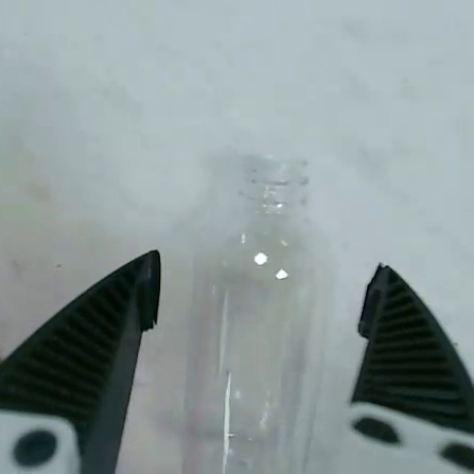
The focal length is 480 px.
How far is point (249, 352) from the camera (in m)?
0.182
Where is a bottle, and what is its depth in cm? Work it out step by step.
Location: (253, 296)
Edge pixels: (192, 313), (310, 321)
Size in pixels = sqrt((310 - 192)**2 + (321 - 313)**2) = 118 px
Real size ~ 4.4 cm
Distance from the camera = focal length * real size / size in pixels = 480 * 4.4 / 118 = 17.9 cm
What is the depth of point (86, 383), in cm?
9.2
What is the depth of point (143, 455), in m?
0.202
